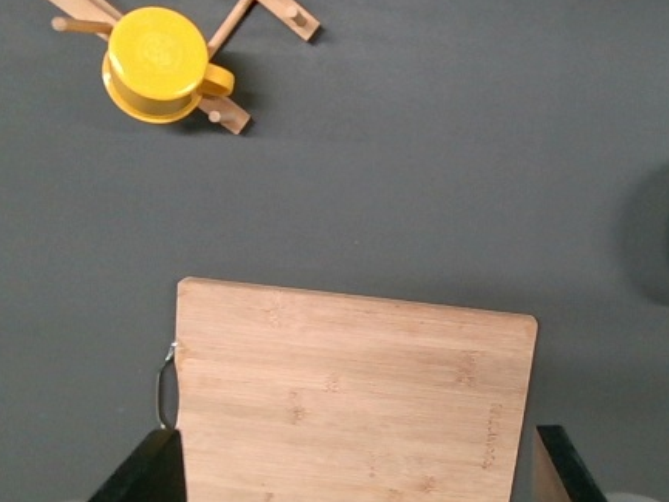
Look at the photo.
What's the distance between the point at (50,204) and the point at (227,234), in cm? Use a full sentence.
The real-world distance between the point at (50,204) and the point at (227,234) is approximately 16.8cm.
Of the point at (662,79) and the point at (198,457), which lies nearer to the camera? Use a full sentence.
From the camera's viewpoint, the closer of the point at (662,79) and the point at (198,457) is the point at (662,79).
Which is nearest the camera out of the point at (150,342) and the point at (149,498)? Use a full sentence.
In the comparison between the point at (150,342) and the point at (149,498), the closer to the camera is the point at (149,498).
How much is the distance from the point at (662,79) to the point at (198,457), in cm? Use a full sentence.
The straight-line distance between the point at (662,79) and the point at (198,457) is 55.3cm.
What's the range from the camera to the point at (50,204), in cm? Use a full sentence.
The point at (50,204) is at a depth of 58.1cm.
Check whether the distance from the camera to the point at (227,234) exceeds 100cm.
no
Quick one: depth of the point at (78,297), in cm? Use a full sentence.
From the viewpoint of this photo, the point at (78,297) is 59.6cm away.
